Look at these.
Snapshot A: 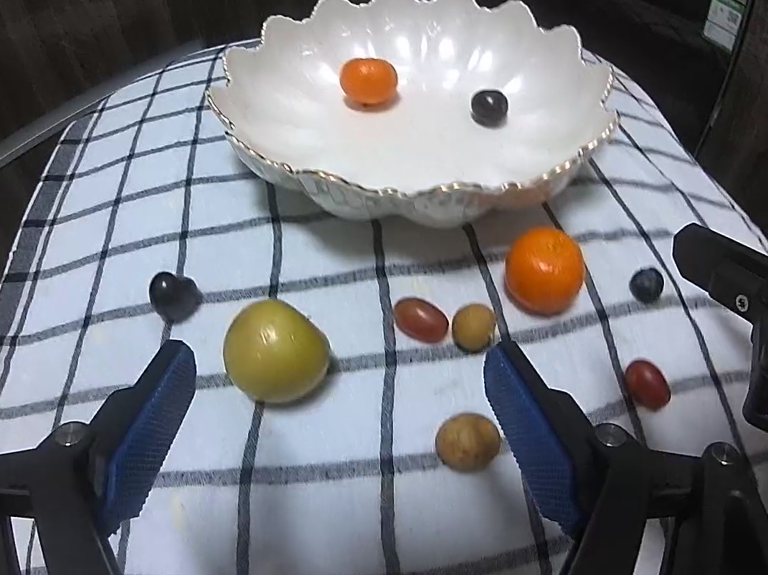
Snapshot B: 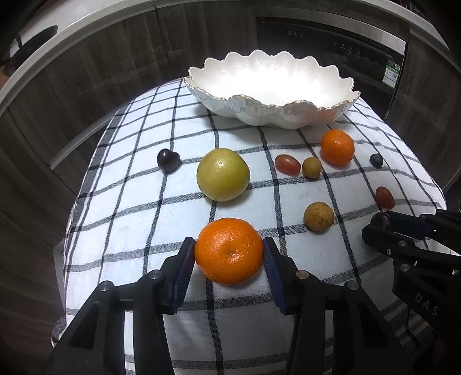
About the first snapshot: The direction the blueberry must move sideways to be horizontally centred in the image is left.
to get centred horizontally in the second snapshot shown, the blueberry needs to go left.
